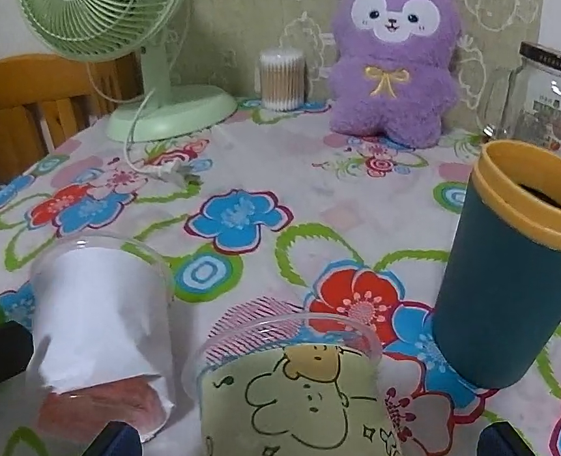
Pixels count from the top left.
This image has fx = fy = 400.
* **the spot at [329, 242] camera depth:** 0.272 metres
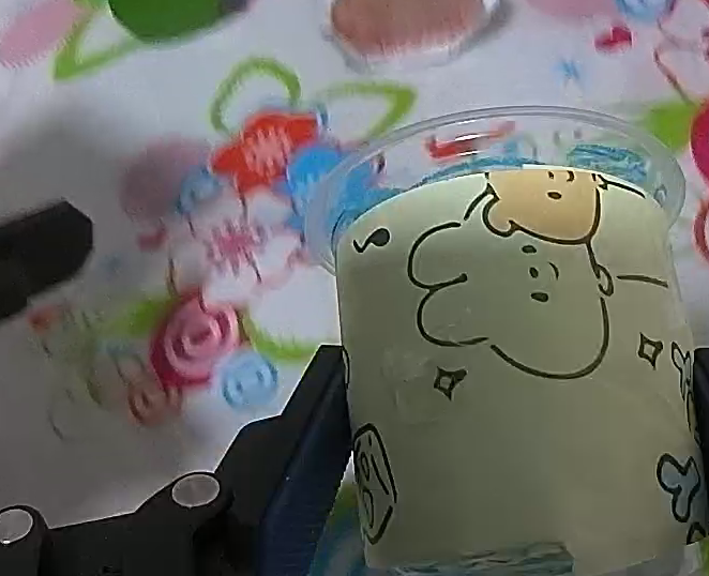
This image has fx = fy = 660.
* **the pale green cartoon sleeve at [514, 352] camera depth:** 0.085 metres
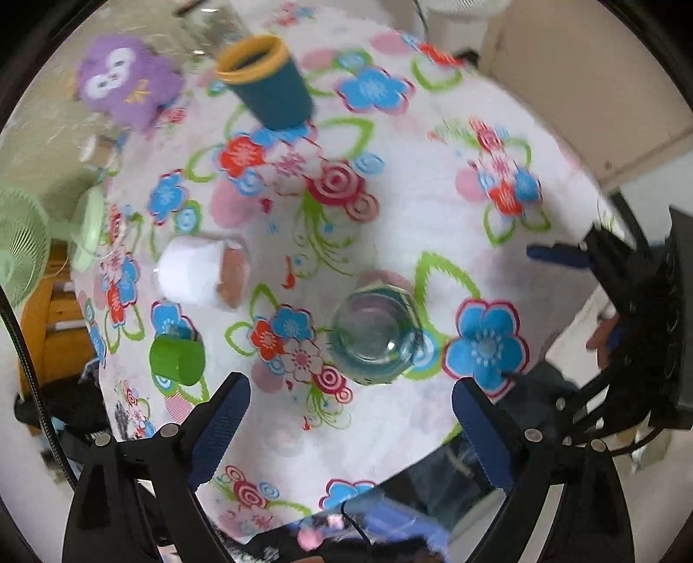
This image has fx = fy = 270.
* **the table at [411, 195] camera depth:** 0.224 metres
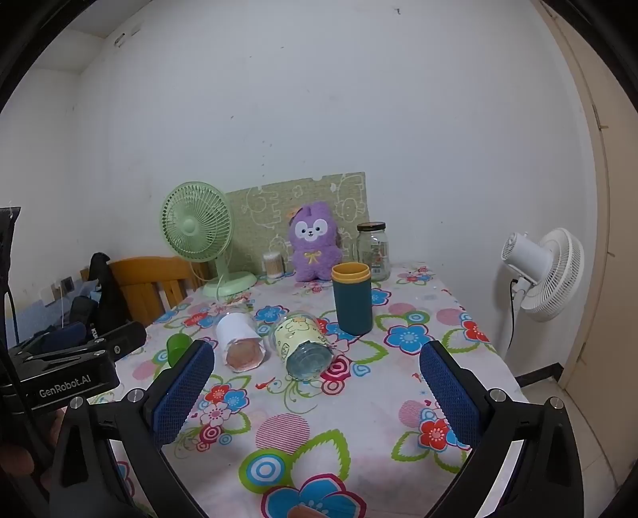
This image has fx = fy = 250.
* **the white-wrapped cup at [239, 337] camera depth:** 0.315 metres
